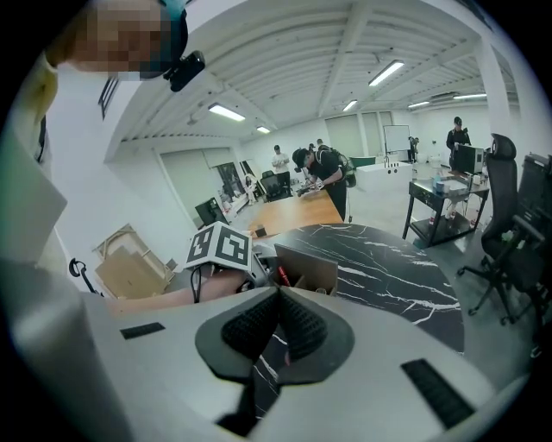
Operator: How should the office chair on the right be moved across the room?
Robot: Hold it by the backrest and roll it slowly on its wheels.
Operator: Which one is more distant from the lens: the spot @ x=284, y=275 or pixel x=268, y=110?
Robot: pixel x=268, y=110
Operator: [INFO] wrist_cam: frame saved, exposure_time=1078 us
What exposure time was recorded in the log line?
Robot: The recorded exposure time was 1078 us.
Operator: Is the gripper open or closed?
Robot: The gripper looks closed, with its two fingertips meeting at the far end.
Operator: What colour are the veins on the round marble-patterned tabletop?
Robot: White
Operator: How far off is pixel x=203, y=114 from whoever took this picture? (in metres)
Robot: 2.20 m
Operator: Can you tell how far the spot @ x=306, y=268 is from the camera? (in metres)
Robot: 0.28 m
